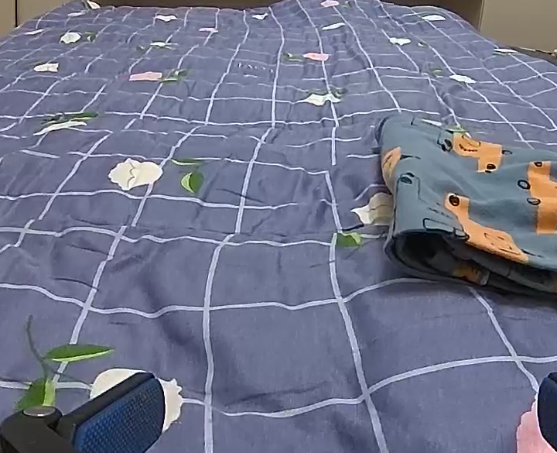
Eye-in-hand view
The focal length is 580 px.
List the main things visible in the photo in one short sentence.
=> A floral grid-patterned bed cover, a folded cloth with an animal print, and parts of a gripper are in view.
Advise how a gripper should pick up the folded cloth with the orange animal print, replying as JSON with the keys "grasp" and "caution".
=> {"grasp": "Pinch several layers together at the folded edge and lift slowly.", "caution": "Avoid catching the bedding underneath or letting the cloth unfold."}
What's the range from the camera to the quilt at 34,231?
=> approx. 344 mm
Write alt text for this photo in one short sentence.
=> A folded blue-grey cloth with orange animals lies on a purplish-blue bed cover with white grid lines and flowers.
